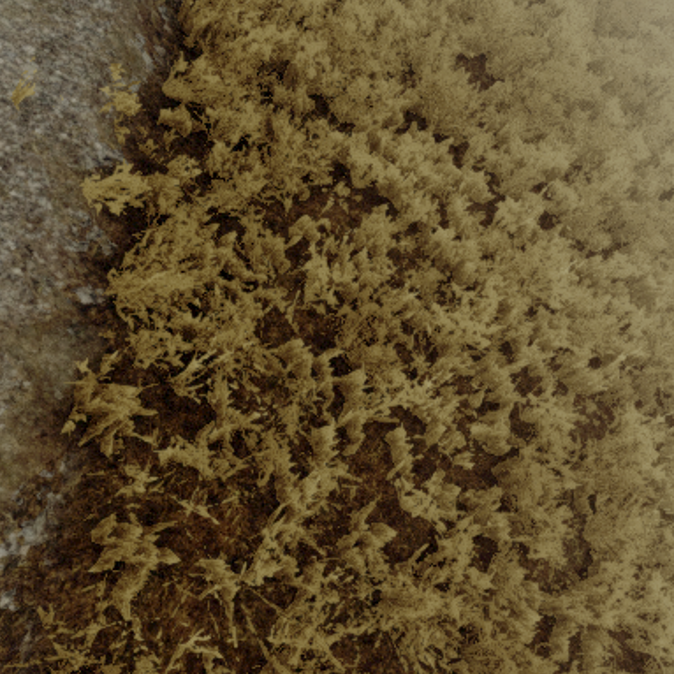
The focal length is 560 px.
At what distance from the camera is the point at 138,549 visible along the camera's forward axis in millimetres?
3500

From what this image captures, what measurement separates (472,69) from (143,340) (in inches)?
206

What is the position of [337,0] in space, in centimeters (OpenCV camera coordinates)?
(1, -379, 599)

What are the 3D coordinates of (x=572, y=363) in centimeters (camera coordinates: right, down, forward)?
(226, 24, 519)

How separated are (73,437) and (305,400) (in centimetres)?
152

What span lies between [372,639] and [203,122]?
4.00 meters

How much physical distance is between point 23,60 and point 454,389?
3.99m

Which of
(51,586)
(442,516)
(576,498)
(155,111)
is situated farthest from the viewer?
(576,498)

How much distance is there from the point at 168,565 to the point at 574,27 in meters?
7.19

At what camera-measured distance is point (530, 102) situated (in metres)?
5.87

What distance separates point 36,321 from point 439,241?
3236mm

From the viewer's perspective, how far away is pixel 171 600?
11.9 ft

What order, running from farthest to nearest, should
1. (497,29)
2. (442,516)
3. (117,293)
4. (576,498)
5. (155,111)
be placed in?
1. (497,29)
2. (576,498)
3. (155,111)
4. (442,516)
5. (117,293)

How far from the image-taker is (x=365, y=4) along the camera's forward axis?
561 centimetres

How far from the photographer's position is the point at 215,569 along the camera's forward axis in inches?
141

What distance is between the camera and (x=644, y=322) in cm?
553

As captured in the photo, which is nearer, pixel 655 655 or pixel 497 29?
pixel 655 655

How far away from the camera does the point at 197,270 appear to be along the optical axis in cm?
418

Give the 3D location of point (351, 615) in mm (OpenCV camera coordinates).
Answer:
(126, 1803, 3946)

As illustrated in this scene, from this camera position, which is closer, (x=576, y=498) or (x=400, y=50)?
(x=576, y=498)

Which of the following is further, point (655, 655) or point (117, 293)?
point (655, 655)

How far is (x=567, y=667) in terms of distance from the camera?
4.45 metres

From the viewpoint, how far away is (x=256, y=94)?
4.55 m
